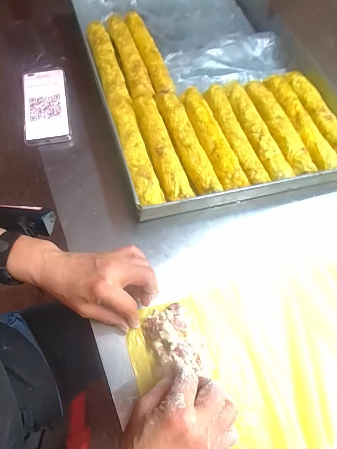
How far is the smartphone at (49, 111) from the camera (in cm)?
46.2
